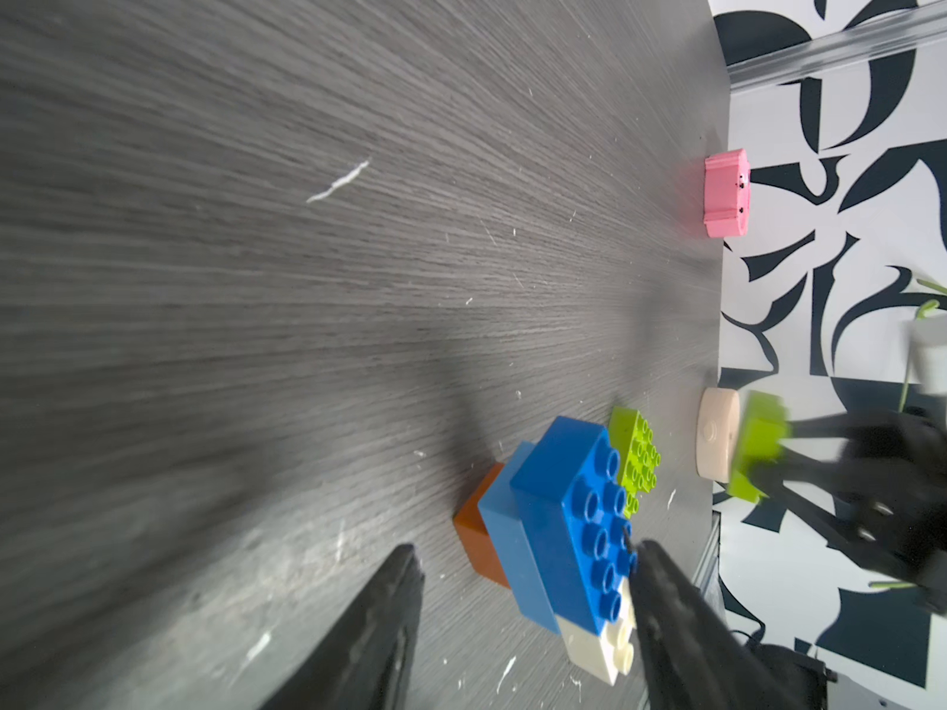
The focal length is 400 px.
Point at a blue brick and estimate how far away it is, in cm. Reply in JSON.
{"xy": [570, 496], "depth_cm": 11.7}
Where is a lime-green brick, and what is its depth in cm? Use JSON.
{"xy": [763, 430], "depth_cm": 24.5}
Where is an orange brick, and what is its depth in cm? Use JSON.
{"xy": [467, 521], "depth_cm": 15.5}
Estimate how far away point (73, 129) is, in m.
0.070
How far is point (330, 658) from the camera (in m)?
0.061
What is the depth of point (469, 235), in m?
0.155
